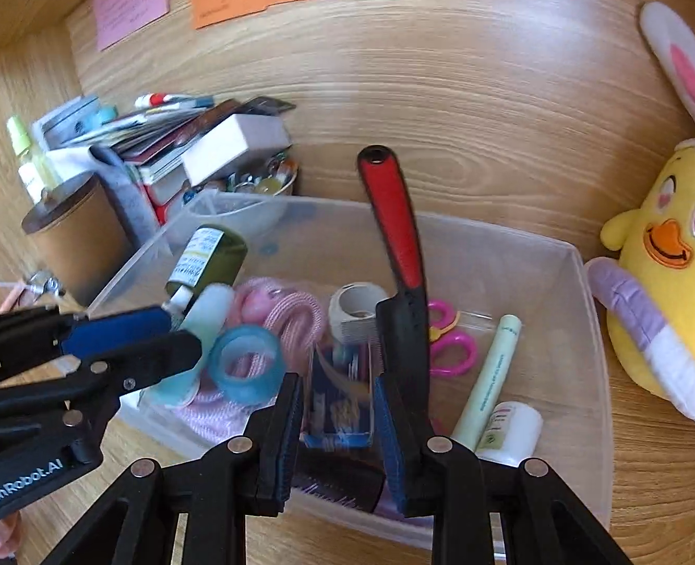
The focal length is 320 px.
### Is the spot at pixel (455, 81) further away from the camera than the spot at pixel (478, 428)?
yes

### Let me know whether the spot at pixel (507, 211) is farther from the camera than 10 centimetres.
yes

### Depth to the spot at pixel (586, 481), please. Use centimeters. Reply in plain English.
Along the camera's viewing axis, the spot at pixel (586, 481) is 7.8 centimetres out.

### How far off is the spot at pixel (586, 481) from the spot at pixel (507, 211), in centimeters? Reply in plain English.
The real-world distance between the spot at pixel (507, 211) and the spot at pixel (586, 481) is approximately 23.2 centimetres.

### the camera and the spot at pixel (124, 245) more than 36 centimetres apart?
no

